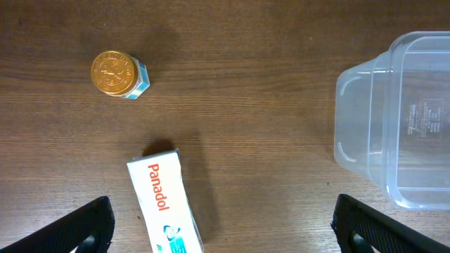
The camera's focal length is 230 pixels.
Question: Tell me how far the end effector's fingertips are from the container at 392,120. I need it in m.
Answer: 0.149

